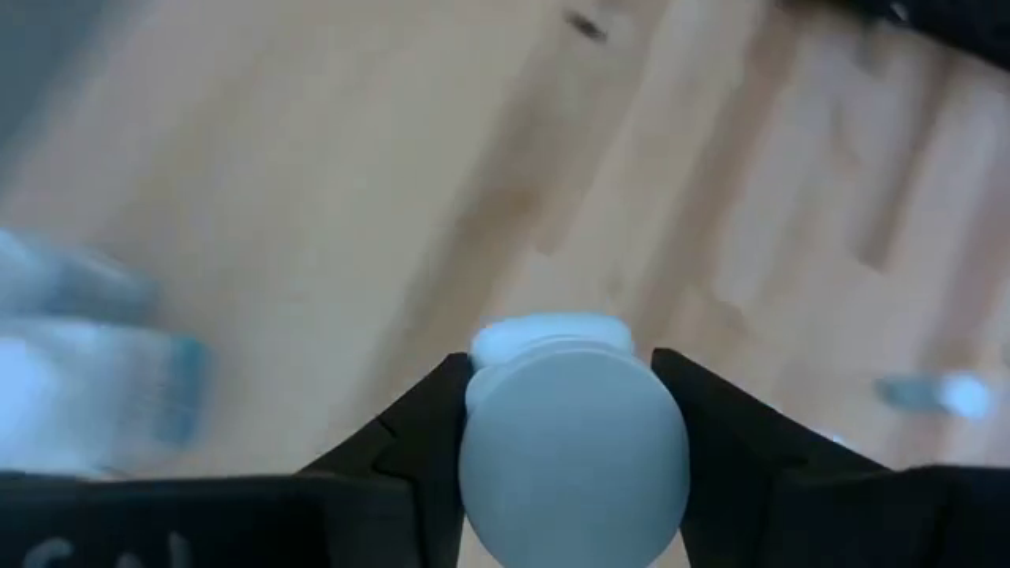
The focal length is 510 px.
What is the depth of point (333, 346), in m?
0.374
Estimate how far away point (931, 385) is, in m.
0.345
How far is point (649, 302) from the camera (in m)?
0.388
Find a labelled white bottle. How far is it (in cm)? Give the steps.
Position in the image: (573, 450)
Endpoints: (463, 440), (687, 440)
Size in the image = 687 - 463 = 224 px
Actual size ≈ 3.7 cm
Depth = focal length * actual size / size in the image = 510 * 3.7 / 224 = 8.4 cm
